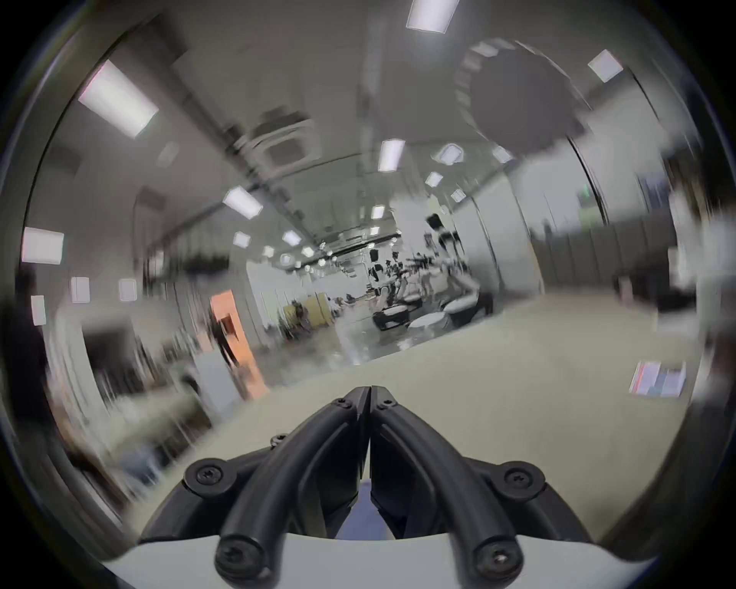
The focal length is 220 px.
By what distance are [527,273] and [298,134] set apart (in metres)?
3.851

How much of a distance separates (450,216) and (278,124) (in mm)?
3771

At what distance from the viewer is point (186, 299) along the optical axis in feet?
19.275

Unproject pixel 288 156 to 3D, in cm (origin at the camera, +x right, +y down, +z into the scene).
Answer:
(-128.8, -224.5, 290.7)

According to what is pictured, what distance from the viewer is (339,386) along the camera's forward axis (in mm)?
936

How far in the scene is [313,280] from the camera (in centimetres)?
801.4

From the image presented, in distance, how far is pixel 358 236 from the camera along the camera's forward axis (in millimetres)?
8343

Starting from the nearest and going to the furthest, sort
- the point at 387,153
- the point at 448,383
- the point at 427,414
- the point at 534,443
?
the point at 534,443 < the point at 427,414 < the point at 448,383 < the point at 387,153

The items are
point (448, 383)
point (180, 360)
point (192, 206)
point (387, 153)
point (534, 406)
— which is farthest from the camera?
point (192, 206)

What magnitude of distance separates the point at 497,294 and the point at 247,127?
6.431 metres

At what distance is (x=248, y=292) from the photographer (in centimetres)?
690.1

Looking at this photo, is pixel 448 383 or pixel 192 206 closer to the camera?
pixel 448 383

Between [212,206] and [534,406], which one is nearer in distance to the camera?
[534,406]

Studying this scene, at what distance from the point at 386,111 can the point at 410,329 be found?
5833 millimetres

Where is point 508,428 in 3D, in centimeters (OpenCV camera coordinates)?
(29.1, 27.7, 33.6)

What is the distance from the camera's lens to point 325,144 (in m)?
5.291

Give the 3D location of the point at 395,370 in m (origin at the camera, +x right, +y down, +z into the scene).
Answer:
(0.119, 0.333, 0.932)

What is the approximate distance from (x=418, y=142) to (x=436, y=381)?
8.035m

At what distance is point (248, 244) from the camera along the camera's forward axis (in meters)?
7.713

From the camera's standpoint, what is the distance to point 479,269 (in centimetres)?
395.4

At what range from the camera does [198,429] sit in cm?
134.3

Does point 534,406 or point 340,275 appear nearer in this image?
point 534,406

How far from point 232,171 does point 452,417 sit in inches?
267.67
